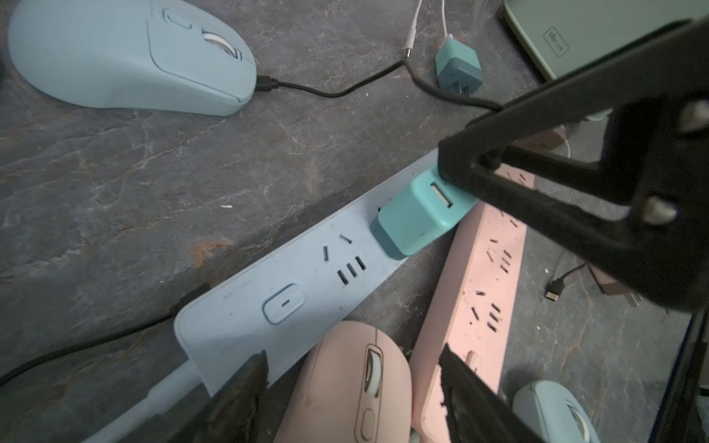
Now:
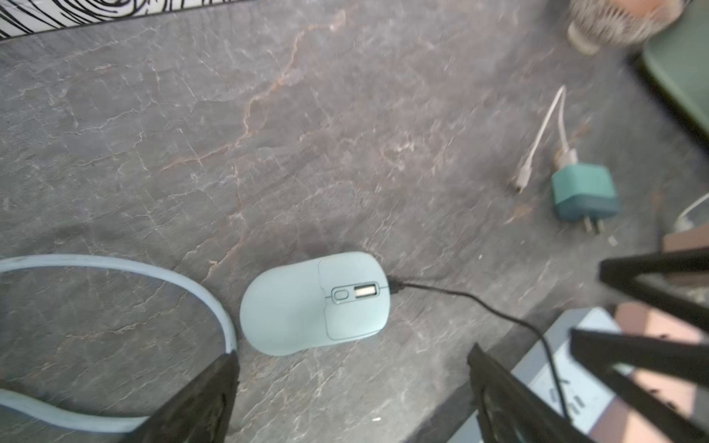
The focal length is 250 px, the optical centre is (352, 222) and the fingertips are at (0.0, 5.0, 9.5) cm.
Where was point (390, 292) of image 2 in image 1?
[260, 81]
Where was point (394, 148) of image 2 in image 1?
out of view
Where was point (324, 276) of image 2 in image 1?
[157, 4]
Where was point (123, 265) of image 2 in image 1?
out of view
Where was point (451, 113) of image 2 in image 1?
out of view
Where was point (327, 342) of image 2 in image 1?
[151, 69]
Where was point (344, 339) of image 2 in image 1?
[180, 80]
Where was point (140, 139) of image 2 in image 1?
out of view
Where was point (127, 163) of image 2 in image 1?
out of view
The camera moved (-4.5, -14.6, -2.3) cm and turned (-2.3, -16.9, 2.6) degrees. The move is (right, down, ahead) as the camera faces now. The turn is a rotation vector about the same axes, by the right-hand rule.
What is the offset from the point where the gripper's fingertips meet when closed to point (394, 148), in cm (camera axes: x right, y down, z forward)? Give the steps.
Match in image 1: out of view, so can't triangulate
Depth by eye ≈ 25.0 cm
Right of the camera ≈ 4.2 cm
Down from the camera ≈ -6.9 cm
Offset = (right, down, depth) - fingertips = (4.2, -6.9, 25.0) - (0.0, 5.0, 9.5) = (4.2, -11.9, 15.5) cm
Is that point where the fingertips would close? no
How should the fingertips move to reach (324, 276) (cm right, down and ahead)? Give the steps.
Match in image 1: (157, 4)
Lens distortion: small
Without the rotation = (157, 4) rotated by (2.3, 16.9, -2.6) degrees = (244, 30)
Disparity in y = 30 - 276 = -246 px
Pixels from centre = 30 - 222 = -192 px
Depth = (focal length * move down - pixels from centre * move ahead) / disparity = (250 * (-14.6) - (-192) * (-2.3)) / (-246) = (-3650 - 441.6) / (-246) = -4091.6 / (-246) = 16.6 cm
Right of the camera ≈ -1.9 cm
Down from the camera ≈ 3.3 cm
Offset = (right, down, depth) - fingertips = (-1.9, 3.3, 16.6) - (0.0, 5.0, 9.5) = (-1.9, -1.7, 7.1) cm
Is that point where the fingertips would close? no
